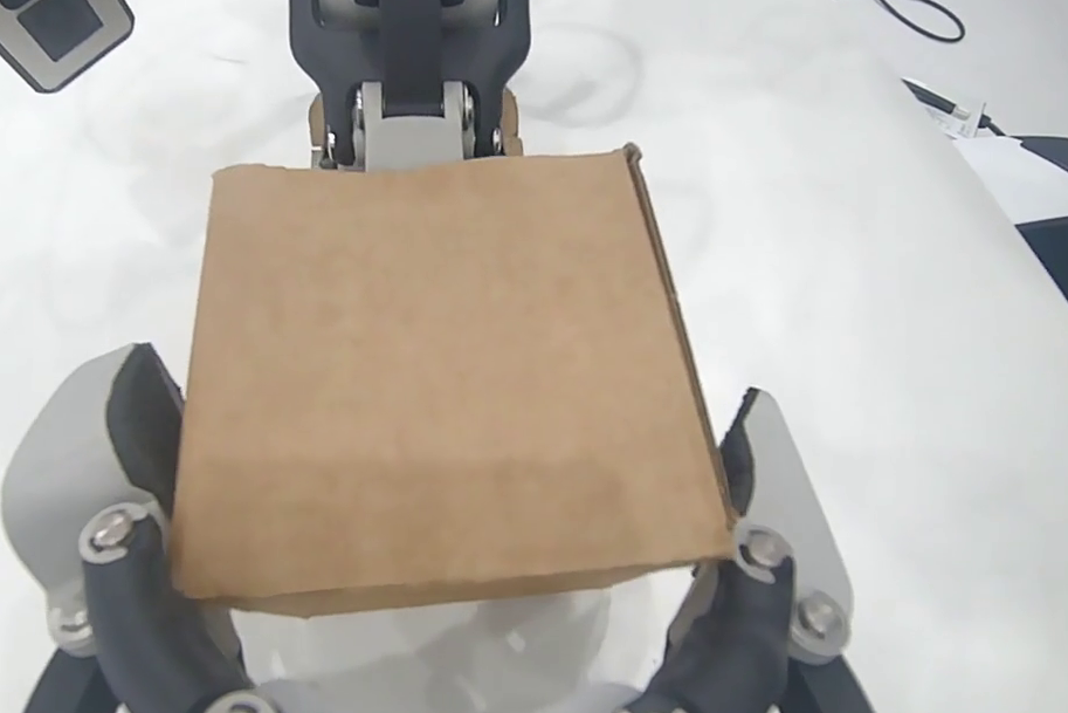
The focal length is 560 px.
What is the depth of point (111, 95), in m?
0.241
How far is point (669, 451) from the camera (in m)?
0.082
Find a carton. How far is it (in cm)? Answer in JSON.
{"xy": [439, 322], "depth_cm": 9.3}
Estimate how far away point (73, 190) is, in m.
0.217
